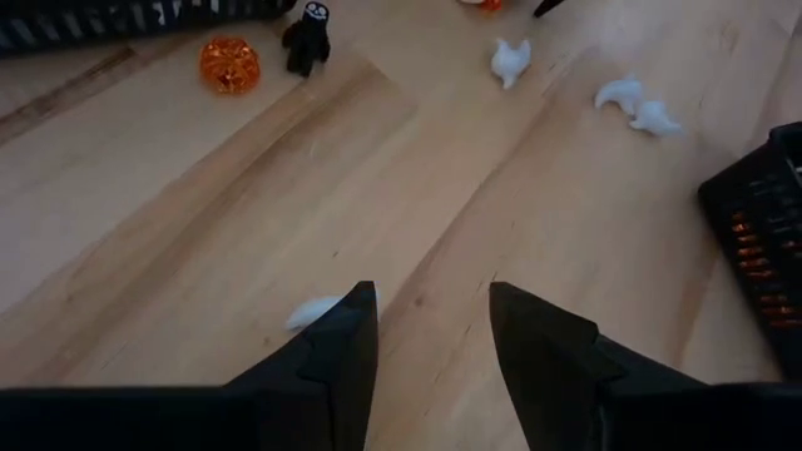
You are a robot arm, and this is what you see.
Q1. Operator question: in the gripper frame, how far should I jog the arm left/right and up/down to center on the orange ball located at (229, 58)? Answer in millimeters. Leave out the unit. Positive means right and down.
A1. [-82, -65]

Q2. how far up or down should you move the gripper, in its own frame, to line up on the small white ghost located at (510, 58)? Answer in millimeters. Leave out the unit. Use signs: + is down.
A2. -68

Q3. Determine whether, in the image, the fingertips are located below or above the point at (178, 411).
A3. above

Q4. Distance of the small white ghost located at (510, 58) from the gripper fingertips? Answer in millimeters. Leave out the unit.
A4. 164

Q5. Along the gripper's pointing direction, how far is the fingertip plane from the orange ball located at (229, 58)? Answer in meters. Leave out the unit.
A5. 0.082

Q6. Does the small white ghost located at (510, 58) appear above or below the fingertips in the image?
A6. above

